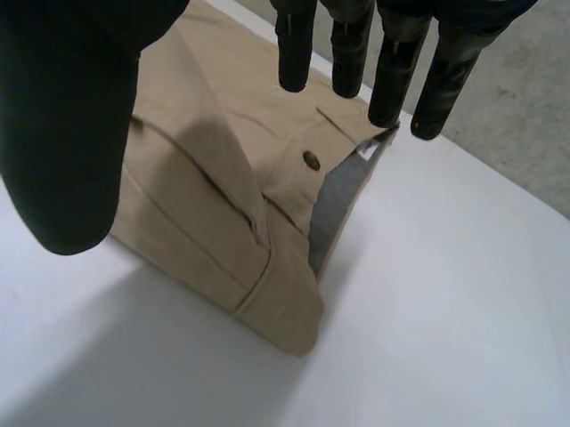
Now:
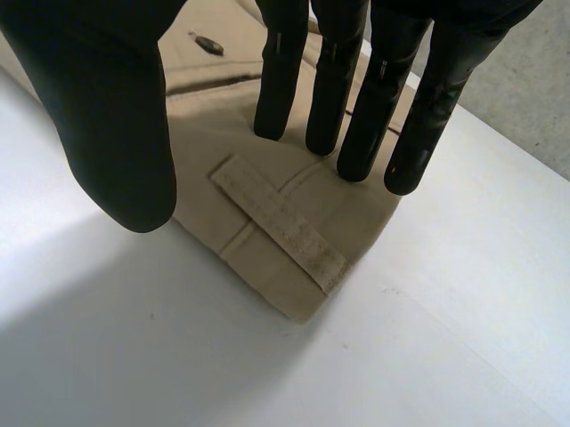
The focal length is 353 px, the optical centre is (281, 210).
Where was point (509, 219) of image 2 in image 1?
[425, 201]
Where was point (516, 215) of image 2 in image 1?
[432, 198]
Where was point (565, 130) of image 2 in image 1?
[479, 118]
